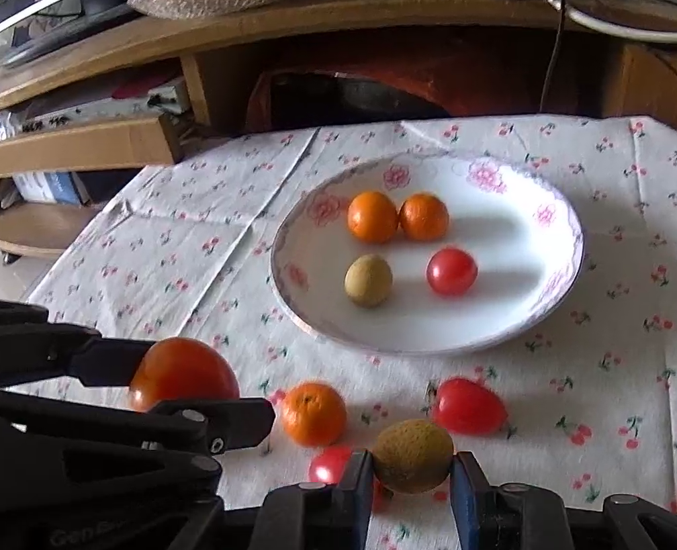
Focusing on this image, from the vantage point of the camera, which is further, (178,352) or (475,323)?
(475,323)

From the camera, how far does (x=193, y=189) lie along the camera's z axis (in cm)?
45.0

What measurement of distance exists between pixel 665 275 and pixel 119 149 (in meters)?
0.532

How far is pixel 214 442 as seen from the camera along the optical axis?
0.153m

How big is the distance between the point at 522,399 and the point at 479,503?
153 millimetres

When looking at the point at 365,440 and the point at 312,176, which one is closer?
the point at 365,440

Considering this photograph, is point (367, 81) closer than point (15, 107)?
Yes

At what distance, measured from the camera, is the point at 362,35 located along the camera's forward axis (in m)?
0.528

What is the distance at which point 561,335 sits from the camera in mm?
255

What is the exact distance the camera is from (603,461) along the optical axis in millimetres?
197

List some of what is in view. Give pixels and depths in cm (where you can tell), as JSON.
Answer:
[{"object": "red tomato", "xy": [466, 407], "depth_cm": 21.6}, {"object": "small tomato", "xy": [330, 463]}, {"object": "small brown fruit", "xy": [410, 456], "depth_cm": 13.0}]

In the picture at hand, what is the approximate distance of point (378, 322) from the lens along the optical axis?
0.278 m

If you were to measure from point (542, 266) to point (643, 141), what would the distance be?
0.572 feet

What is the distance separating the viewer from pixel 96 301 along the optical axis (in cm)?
36.0

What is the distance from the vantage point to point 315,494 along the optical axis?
0.098 meters

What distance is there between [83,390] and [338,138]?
307 mm

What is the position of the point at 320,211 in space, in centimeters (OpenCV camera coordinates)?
(-1.3, -4.3, 33.8)

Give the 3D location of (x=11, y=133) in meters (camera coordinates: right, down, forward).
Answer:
(-0.496, -0.228, 0.617)
